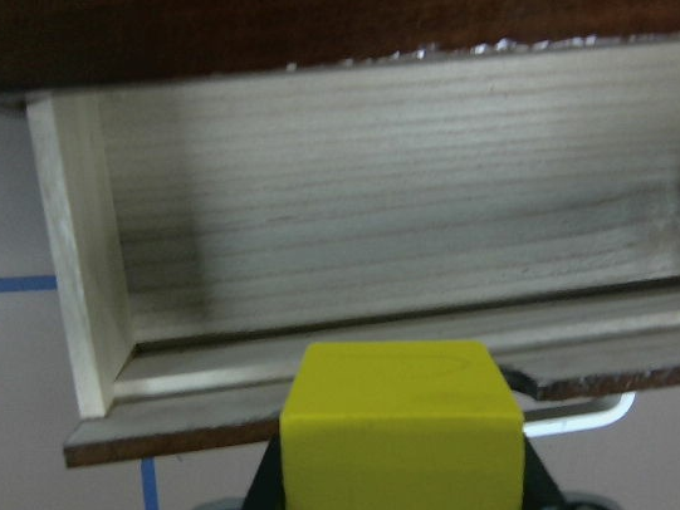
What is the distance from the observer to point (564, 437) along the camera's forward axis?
17.22 inches

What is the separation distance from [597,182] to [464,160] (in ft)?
0.224

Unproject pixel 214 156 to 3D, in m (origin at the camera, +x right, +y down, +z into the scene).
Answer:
(-0.059, -0.046, 0.275)

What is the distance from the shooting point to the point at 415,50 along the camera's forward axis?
18.7 centimetres

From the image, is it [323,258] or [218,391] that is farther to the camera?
[323,258]

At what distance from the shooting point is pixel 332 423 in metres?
0.122

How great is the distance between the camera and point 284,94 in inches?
10.72

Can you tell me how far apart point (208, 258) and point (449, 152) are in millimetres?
127

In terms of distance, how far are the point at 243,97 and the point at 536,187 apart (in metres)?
0.148

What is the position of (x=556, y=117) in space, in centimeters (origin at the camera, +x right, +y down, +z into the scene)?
(10.5, -6.7, 28.1)

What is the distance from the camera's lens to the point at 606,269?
29.3 centimetres

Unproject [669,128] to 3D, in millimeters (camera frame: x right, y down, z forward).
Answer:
(163, -62, 285)

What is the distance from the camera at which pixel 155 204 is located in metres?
0.276

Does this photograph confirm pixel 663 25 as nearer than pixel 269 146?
Yes

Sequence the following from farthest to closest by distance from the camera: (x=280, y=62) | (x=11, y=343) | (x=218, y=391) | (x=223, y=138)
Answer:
(x=11, y=343) → (x=223, y=138) → (x=218, y=391) → (x=280, y=62)

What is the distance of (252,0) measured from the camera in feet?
0.602

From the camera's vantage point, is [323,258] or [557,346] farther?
[323,258]

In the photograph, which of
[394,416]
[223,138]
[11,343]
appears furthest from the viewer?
[11,343]

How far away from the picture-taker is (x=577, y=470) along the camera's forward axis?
0.441 meters

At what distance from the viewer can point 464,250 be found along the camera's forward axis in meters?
0.287

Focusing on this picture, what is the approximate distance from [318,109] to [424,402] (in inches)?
7.12

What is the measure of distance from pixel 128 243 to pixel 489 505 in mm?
212

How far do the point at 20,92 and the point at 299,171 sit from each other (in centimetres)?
12.4
